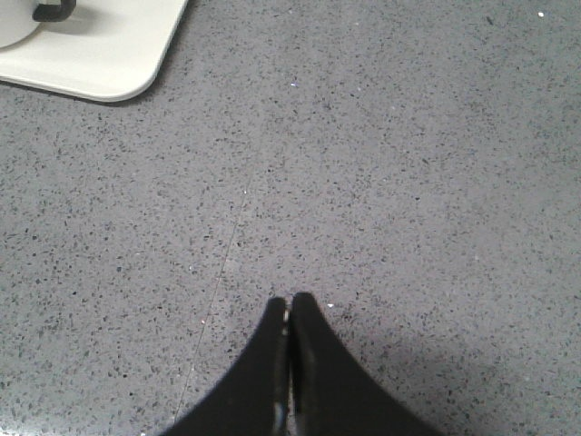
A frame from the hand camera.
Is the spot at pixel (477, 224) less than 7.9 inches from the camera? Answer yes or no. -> no
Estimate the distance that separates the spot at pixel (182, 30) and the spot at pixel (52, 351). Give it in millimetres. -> approximately 262 millimetres
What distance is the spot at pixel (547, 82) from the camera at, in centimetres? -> approximately 38.1 centimetres
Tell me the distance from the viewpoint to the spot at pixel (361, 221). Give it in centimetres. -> approximately 30.7 centimetres
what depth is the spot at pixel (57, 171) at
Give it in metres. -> approximately 0.306 metres
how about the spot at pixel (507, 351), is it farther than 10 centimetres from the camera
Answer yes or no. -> yes
